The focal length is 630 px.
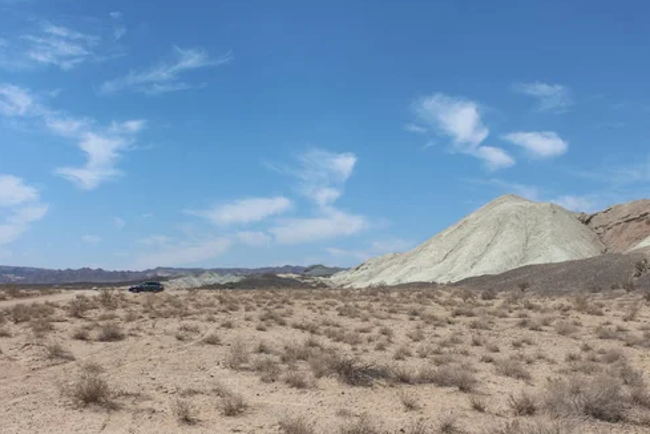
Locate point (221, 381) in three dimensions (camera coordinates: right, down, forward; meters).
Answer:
(-2.23, 3.53, 13.44)

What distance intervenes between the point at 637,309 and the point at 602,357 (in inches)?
562

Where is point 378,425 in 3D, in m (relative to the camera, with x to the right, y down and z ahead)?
(0.86, 3.36, 10.11)

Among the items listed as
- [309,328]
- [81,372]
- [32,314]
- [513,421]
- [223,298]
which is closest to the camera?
[513,421]

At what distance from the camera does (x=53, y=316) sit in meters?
26.7

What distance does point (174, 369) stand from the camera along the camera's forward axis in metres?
14.6

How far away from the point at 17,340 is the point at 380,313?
15.2m

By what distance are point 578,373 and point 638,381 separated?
1.60 metres

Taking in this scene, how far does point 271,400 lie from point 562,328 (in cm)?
1327

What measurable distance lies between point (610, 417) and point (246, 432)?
20.1 ft

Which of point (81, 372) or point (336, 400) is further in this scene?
point (81, 372)

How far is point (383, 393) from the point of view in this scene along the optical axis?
40.7ft

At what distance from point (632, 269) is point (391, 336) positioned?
32669mm

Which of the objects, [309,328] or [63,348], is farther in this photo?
[309,328]

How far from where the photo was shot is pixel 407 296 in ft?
140

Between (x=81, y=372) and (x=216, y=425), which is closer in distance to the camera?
(x=216, y=425)

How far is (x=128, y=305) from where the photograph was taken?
3409cm

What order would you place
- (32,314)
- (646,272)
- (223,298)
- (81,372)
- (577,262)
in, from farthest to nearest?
(577,262)
(646,272)
(223,298)
(32,314)
(81,372)

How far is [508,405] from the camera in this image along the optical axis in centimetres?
1137

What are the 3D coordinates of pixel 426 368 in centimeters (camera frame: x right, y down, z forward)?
(233, 348, 1443)

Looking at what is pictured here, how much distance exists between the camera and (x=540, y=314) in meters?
28.0

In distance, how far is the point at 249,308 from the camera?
30.8m

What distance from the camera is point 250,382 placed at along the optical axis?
43.8ft
